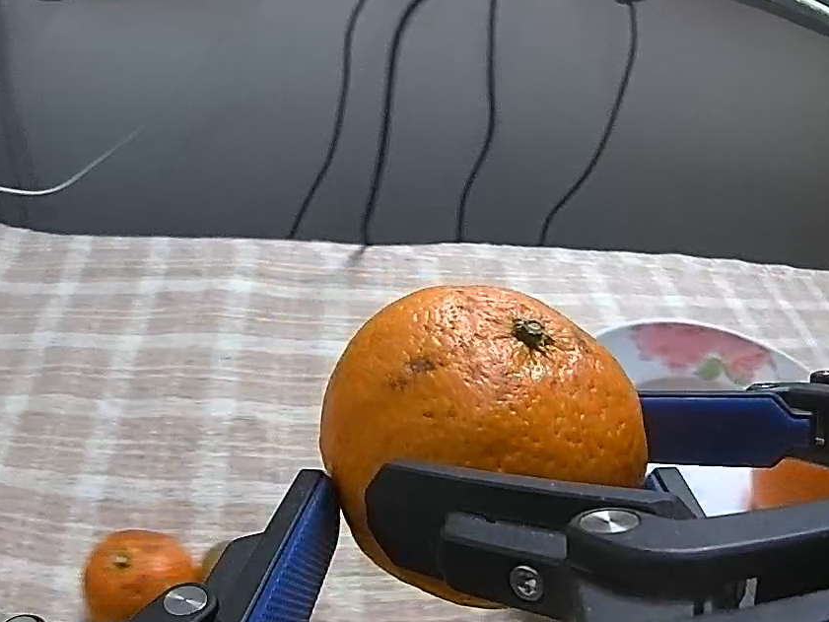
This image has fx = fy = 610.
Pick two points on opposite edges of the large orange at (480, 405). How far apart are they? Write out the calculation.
True span: about 6.1 cm
Opposite edges: (324, 467), (610, 355)
Span in pixels = sqrt((610 - 324)^2 + (467 - 355)^2) = 307 px
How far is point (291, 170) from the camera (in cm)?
43.3
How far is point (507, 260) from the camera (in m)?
0.346
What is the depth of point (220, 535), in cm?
18.5
